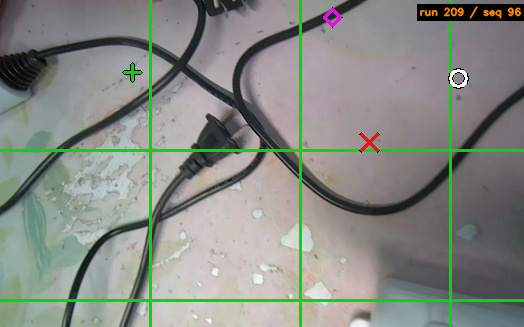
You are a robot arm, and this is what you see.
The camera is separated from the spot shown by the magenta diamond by 0.20 m.
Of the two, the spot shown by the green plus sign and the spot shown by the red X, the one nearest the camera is the spot shown by the red X.
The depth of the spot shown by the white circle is 0.17 m.
